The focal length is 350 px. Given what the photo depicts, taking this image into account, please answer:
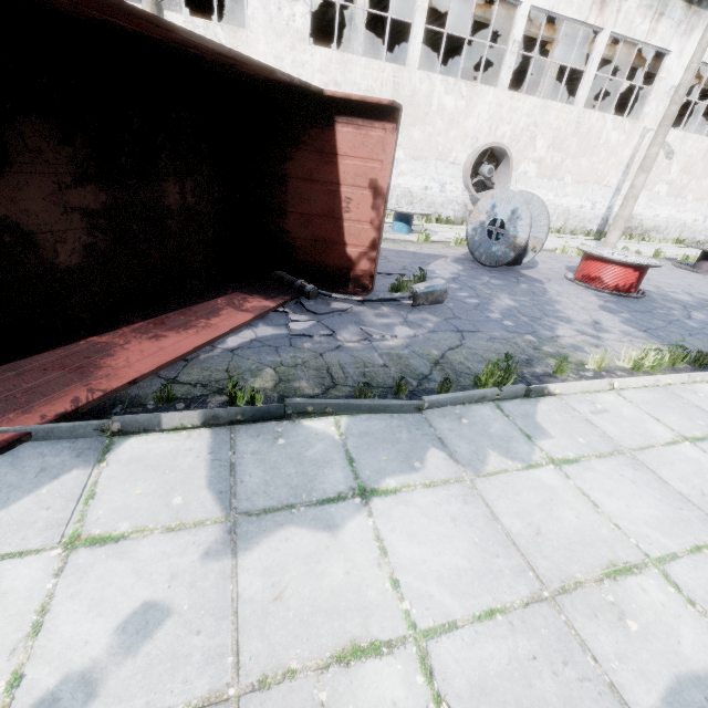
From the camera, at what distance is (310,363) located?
4.55 meters

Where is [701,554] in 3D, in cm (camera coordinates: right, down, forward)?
(275, 159, 280)

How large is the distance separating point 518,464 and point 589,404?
184 centimetres

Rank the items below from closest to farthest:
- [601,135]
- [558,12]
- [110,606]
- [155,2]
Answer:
[110,606]
[155,2]
[558,12]
[601,135]

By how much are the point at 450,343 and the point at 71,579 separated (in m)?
4.97

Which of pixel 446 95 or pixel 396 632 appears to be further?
pixel 446 95

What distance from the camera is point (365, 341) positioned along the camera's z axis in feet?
17.4

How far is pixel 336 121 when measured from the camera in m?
5.58

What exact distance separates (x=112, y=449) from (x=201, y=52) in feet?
12.8

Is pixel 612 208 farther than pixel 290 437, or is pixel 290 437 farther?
pixel 612 208

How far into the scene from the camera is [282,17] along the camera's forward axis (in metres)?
11.4

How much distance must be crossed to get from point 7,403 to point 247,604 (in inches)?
111

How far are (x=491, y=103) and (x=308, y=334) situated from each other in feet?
49.6

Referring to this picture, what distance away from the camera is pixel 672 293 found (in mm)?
10398

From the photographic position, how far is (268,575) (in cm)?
227

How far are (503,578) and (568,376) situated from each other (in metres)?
3.59

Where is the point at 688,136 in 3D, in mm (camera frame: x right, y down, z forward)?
(17030, -11063, 18016)

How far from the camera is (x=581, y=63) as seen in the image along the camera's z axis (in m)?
24.1

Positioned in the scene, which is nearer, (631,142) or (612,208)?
(631,142)

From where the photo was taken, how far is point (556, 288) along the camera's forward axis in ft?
30.6

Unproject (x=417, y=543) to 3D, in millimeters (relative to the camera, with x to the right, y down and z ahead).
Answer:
(464, 1384, 2582)

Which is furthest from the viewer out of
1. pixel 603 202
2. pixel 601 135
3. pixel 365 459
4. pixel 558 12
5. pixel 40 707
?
pixel 603 202

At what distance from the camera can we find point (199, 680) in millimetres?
1791
